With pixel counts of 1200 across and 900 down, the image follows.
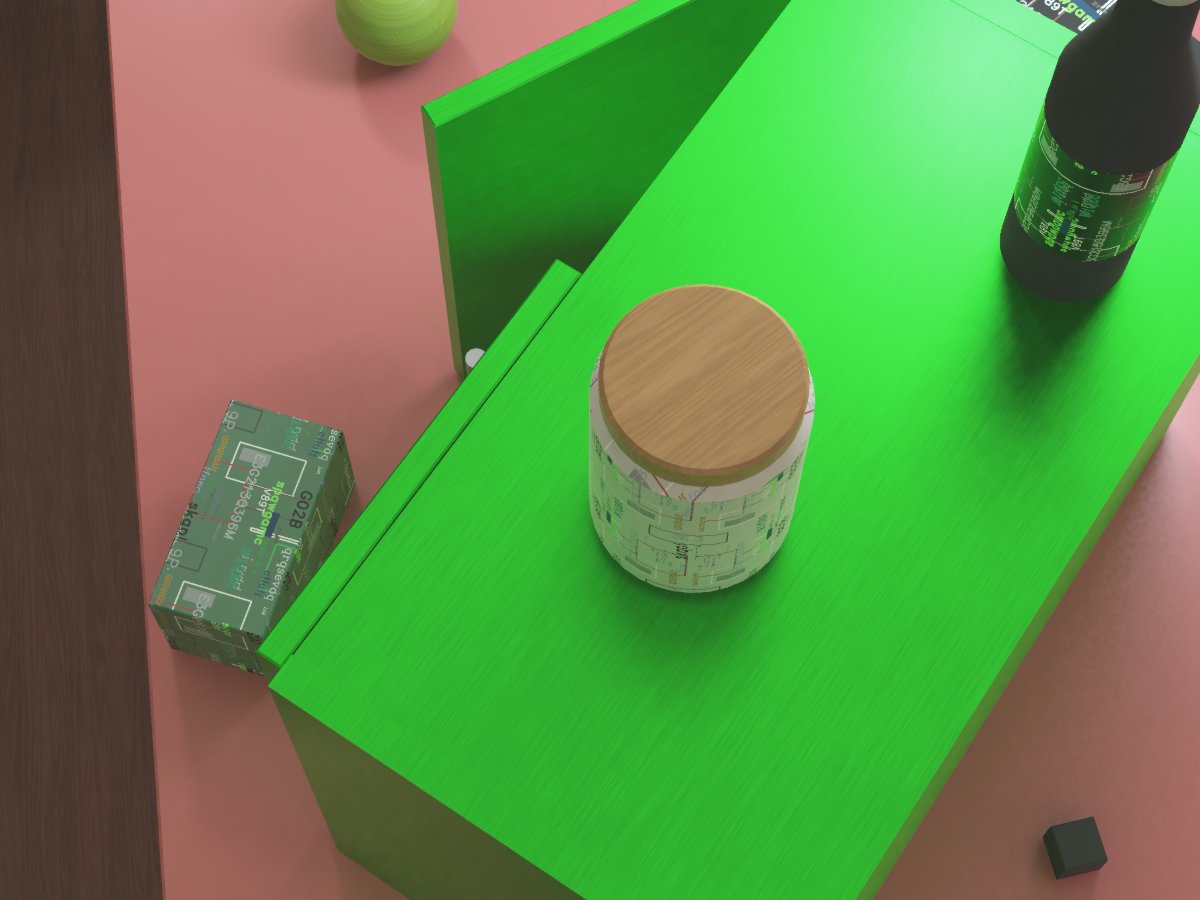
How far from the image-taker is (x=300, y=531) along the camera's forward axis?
4.064 feet

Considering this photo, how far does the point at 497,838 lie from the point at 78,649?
135.4 centimetres

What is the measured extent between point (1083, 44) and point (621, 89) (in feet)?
0.97

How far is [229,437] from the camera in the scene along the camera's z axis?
1261mm

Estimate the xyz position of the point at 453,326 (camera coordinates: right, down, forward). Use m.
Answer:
(-0.083, -0.070, 1.295)

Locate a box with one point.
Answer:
(251, 533)

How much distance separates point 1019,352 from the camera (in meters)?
1.04

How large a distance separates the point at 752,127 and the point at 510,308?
25.3cm

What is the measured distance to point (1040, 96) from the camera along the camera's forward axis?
1.09m

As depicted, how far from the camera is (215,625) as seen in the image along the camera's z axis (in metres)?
1.22

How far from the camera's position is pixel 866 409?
1.03 meters

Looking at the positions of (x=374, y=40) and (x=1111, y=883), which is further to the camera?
(x=374, y=40)

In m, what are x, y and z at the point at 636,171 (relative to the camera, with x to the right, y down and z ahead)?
(0.020, -0.150, 1.237)

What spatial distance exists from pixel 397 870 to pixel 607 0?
589 mm

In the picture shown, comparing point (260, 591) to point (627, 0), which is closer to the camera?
point (260, 591)

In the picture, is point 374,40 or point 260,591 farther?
point 374,40

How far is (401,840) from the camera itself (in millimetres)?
1096

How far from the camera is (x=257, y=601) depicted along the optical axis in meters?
1.22
